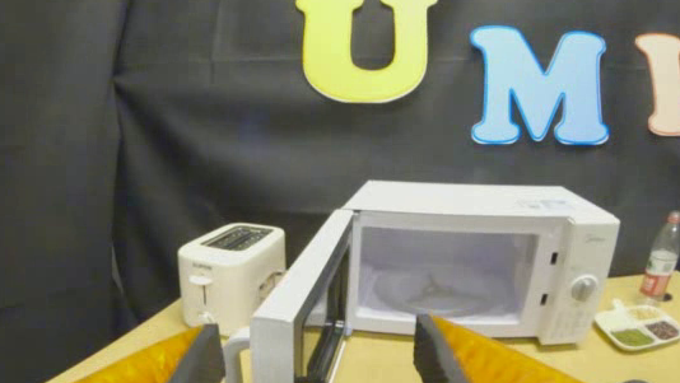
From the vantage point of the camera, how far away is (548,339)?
594 millimetres

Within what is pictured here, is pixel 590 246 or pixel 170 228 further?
pixel 170 228

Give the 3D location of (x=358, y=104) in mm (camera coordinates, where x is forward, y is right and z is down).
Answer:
(964, 46, -237)

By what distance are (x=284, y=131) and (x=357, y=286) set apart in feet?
1.666

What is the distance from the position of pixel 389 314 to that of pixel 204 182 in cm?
61.6

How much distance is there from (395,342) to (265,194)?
0.537 meters

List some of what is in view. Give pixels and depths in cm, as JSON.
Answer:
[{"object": "white toaster", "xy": [228, 269], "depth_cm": 65.0}, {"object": "white microwave", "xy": [476, 269], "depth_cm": 81.7}]

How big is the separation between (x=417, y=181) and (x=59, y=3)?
3.417ft

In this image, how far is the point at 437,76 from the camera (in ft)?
3.068

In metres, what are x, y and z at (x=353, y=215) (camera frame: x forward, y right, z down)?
(0.633, 0.021, 0.043)

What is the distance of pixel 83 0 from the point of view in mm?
798

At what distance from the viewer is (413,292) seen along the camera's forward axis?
798mm

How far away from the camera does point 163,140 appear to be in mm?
1023

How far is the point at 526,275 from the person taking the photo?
63.6 cm

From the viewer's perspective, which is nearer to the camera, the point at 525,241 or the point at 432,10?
the point at 525,241

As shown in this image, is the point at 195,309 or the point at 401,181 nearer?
the point at 195,309

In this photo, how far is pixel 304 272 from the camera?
0.394m

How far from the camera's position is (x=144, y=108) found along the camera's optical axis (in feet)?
3.278
